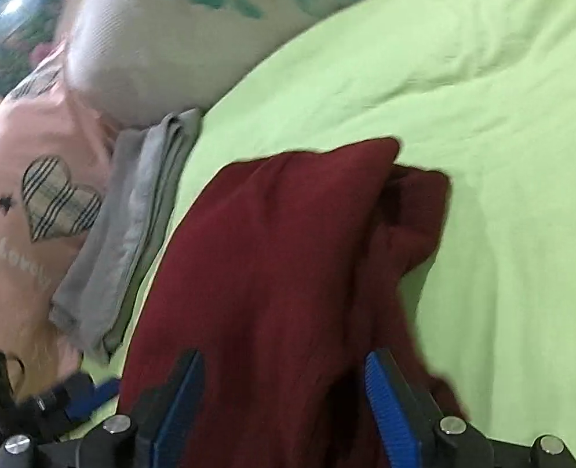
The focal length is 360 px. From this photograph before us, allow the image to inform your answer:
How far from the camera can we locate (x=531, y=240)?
161mm

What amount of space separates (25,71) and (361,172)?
55.46 inches

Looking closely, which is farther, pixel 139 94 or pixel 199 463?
pixel 139 94

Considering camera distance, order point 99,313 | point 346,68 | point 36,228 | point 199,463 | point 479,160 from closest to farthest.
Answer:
1. point 199,463
2. point 479,160
3. point 346,68
4. point 99,313
5. point 36,228

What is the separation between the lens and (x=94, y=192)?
74.6 centimetres

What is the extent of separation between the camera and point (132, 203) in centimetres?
61.1

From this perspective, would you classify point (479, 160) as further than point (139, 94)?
No

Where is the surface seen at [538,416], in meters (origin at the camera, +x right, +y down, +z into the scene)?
(0.112, 0.078, 0.113)

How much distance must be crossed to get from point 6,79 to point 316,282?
1.576 m

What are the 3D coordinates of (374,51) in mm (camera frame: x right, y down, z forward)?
(95, -203, 348)

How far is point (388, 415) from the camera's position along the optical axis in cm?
8.6

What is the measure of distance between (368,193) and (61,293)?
2.283 feet

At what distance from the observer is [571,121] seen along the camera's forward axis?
16.1cm

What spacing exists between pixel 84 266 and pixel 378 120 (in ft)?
2.158

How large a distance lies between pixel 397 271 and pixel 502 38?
0.229 meters

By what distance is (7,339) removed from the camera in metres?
0.490

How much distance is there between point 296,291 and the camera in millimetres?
183

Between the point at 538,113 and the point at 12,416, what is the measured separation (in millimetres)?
390

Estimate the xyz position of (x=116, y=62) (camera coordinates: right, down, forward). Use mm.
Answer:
(-335, -349, 587)

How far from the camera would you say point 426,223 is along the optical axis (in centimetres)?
20.4

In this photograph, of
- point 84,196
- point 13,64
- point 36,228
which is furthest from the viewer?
point 13,64

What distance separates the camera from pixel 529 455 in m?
0.059
